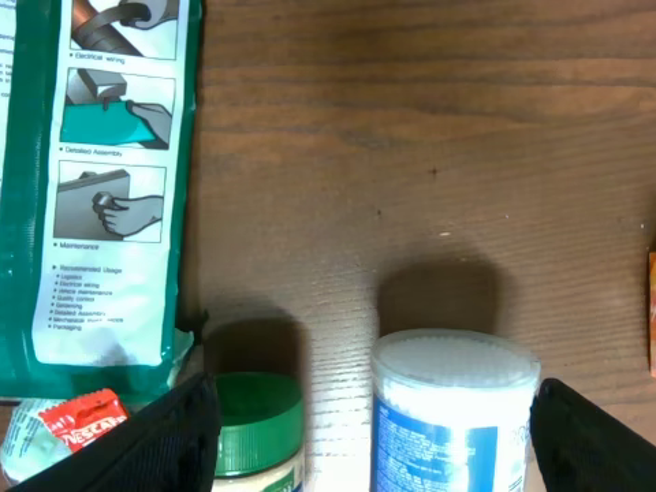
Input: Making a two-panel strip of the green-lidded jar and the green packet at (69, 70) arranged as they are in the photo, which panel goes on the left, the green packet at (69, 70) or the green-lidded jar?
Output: the green packet
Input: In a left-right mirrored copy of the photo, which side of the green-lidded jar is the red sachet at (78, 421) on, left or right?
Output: right
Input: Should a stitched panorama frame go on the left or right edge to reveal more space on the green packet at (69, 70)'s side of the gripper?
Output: left
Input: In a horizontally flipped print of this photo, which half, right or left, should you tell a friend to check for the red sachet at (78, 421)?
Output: right
